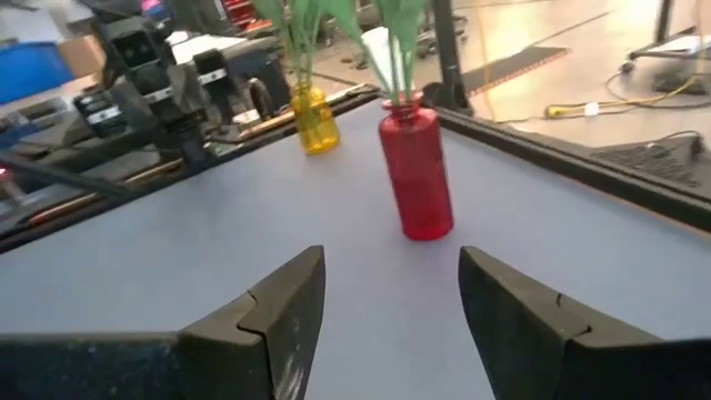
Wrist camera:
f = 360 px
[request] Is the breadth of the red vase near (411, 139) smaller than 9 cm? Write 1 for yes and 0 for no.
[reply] 1
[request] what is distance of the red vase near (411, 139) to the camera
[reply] about 0.293 m
